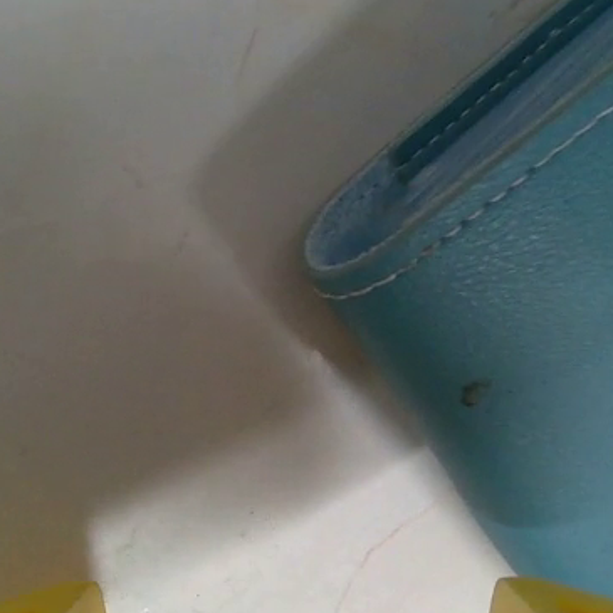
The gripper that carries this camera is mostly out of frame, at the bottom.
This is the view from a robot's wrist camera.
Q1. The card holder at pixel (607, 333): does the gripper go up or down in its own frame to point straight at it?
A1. up

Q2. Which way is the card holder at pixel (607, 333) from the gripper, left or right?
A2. right

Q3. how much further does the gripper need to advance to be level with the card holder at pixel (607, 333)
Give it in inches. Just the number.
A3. 0.5

